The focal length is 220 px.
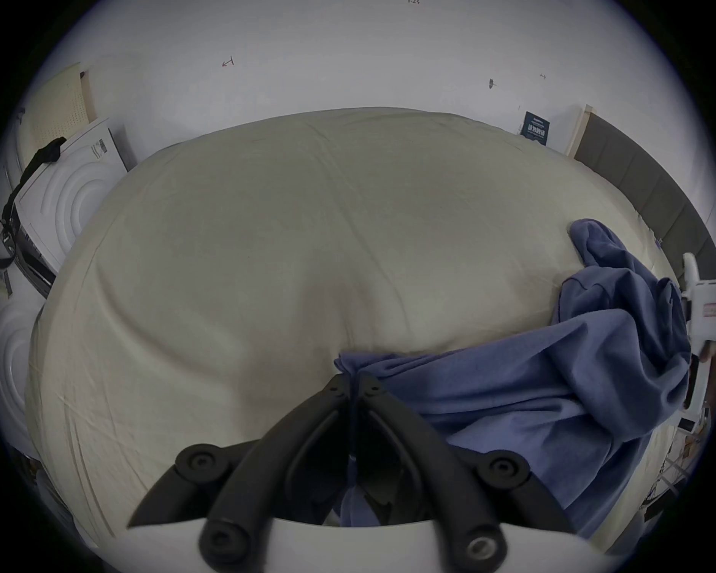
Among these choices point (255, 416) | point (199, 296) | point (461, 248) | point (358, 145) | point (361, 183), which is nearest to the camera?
point (255, 416)

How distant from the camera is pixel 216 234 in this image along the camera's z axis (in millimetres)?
173

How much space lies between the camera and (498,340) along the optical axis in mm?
115

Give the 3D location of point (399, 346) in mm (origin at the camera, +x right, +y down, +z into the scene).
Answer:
(23, 34, 117)

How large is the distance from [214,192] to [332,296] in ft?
0.754

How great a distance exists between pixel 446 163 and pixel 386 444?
1.061 ft

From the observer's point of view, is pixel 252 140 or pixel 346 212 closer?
pixel 346 212

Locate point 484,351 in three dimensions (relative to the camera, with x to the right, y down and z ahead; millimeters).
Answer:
(75, 38, 110)

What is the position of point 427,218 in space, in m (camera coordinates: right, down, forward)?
(0.062, -0.061, 0.181)

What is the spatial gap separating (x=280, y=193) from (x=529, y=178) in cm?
40.3

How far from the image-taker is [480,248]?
0.163 meters

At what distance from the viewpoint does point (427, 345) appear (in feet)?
0.385

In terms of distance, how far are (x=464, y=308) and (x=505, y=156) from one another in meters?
0.417

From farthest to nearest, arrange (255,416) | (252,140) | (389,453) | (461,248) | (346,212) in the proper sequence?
(252,140)
(346,212)
(461,248)
(255,416)
(389,453)

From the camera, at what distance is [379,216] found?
0.181 metres

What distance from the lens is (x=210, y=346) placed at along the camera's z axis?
114mm

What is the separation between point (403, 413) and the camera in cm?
7.3

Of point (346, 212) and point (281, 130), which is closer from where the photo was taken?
point (346, 212)

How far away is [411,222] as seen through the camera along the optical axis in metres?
0.177

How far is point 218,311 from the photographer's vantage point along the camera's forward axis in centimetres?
12.7

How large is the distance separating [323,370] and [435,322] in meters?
0.072

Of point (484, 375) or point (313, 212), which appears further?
point (313, 212)

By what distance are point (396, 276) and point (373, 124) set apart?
1.359 feet
